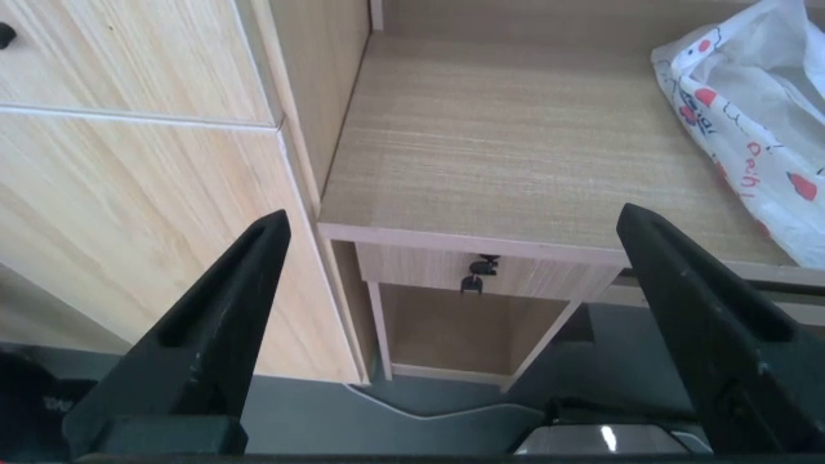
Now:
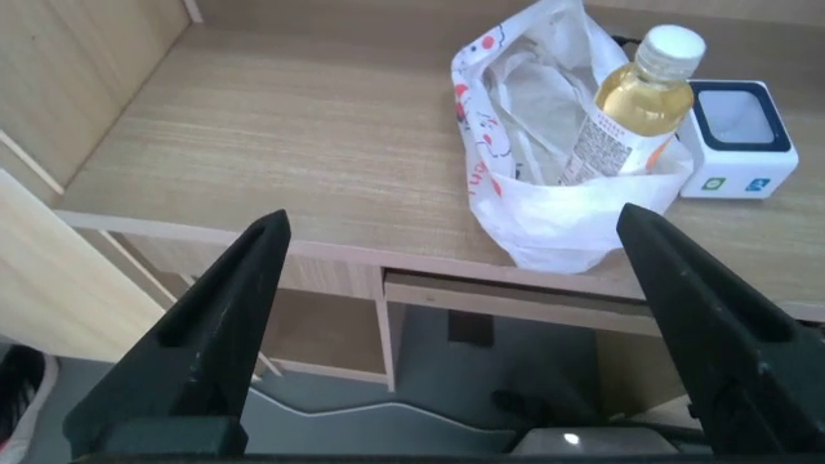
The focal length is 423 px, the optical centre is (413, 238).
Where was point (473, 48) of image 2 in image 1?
[690, 51]
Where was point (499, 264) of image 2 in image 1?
[777, 264]
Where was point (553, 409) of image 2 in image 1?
[665, 404]
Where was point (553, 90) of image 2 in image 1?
[762, 90]
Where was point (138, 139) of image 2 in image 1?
[372, 149]
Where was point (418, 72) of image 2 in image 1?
[614, 76]
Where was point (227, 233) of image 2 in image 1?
[501, 242]
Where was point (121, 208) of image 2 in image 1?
[387, 219]
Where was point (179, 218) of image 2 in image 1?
[450, 228]
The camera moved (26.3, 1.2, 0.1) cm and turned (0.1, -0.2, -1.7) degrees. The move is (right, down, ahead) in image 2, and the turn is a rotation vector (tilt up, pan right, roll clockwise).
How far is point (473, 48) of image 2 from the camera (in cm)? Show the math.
Same point in image 1: (690, 51)
Lens distortion: small
Corrected for the turn = (690, 51) rotated by (-0.1, 0.2, 1.7) degrees = (697, 60)
Disparity in x = 697 − 473 = 224 px
Pixels from centre = 697 − 413 = 284 px
Depth = (focal length × move right − pixels from centre × move ahead) ÷ disparity = (423 × 26.3 − 284 × 0.1) ÷ 224 = (11124.9 − 28.4) ÷ 224 = 11096.5 ÷ 224 = 49.5 cm
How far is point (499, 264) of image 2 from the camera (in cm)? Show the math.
Same point in image 1: (777, 264)
Lens distortion: small
Corrected for the turn = (777, 264) rotated by (-0.1, 0.2, 1.7) degrees = (779, 276)
Disparity in x = 779 − 499 = 280 px
Pixels from centre = 779 − 413 = 366 px
Depth = (focal length × move right − pixels from centre × move ahead) ÷ disparity = (423 × 26.3 − 366 × 0.1) ÷ 280 = (11124.9 − 36.6) ÷ 280 = 11088.3 ÷ 280 = 39.6 cm
